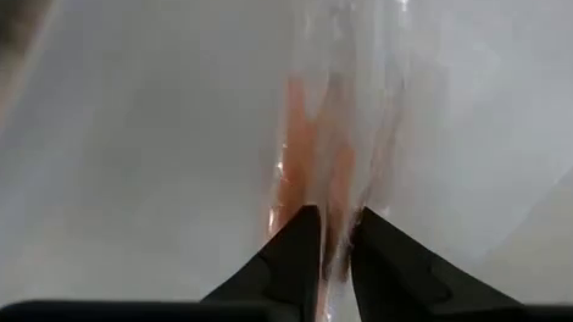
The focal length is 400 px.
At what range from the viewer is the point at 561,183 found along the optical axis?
0.413ft

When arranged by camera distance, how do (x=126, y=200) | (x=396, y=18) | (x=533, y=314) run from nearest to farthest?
(x=533, y=314) < (x=396, y=18) < (x=126, y=200)

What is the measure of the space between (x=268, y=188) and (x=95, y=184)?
52 mm

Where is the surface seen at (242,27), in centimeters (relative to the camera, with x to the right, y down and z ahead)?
(-1.1, -3.4, 10.1)

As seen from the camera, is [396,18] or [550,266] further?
[550,266]

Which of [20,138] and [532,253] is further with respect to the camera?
[532,253]

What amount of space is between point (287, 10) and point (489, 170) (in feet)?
0.259

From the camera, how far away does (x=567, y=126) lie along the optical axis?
0.390 ft

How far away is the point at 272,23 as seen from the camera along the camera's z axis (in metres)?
0.100

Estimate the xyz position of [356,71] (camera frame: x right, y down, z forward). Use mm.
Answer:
(19, -24, 106)

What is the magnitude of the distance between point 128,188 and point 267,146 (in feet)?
0.147

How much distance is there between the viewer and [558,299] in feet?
0.479

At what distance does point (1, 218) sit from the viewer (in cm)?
12.3

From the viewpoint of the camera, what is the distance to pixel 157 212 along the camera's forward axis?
125 mm

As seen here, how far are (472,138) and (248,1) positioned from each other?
75mm

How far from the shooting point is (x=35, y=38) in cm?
10.4

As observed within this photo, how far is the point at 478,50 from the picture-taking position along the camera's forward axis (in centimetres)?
10.6

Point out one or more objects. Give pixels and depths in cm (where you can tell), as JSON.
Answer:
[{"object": "white bin", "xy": [139, 116], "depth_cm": 11.3}, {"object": "orange handle", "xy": [300, 142], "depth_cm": 11.2}, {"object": "wrapped orange-handled toothbrush", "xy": [327, 204]}]
